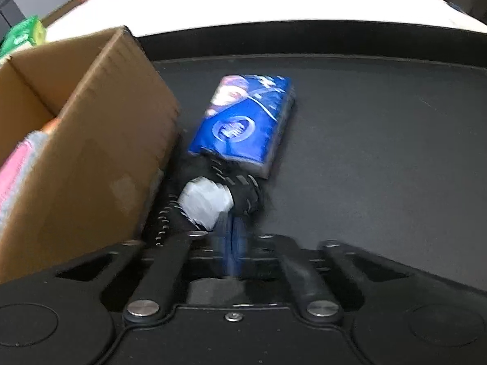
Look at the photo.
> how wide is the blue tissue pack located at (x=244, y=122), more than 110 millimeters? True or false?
False
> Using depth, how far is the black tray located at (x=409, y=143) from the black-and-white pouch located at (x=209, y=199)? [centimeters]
Approximately 11.9 centimeters
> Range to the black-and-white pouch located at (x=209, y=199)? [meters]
Approximately 0.145 meters
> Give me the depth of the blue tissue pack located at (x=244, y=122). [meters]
Approximately 0.176 meters
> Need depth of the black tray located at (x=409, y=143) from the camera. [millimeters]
Approximately 157 millimeters
